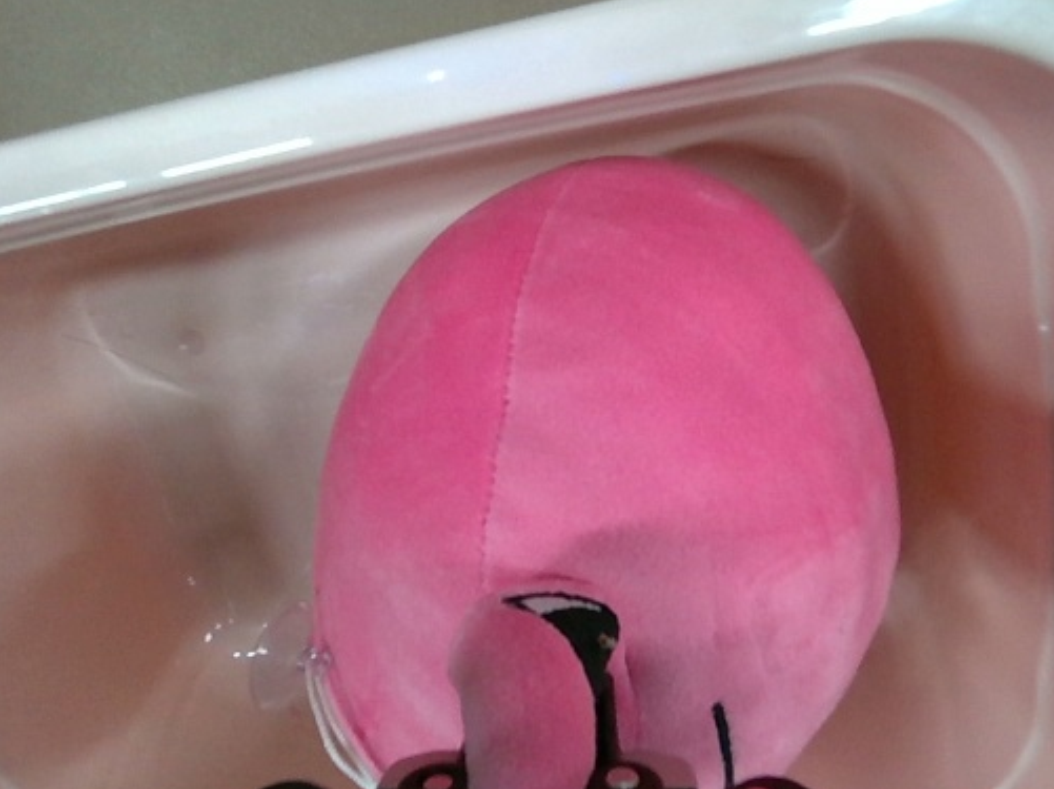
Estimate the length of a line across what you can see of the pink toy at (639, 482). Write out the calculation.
Real size: about 14.5 cm
Edges: (325, 682), (857, 345)
Apparent size = sqrt((857 - 325)^2 + (682 - 345)^2) = 630 px
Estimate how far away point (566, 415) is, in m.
0.16
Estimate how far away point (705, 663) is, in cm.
15.8
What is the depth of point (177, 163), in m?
0.13
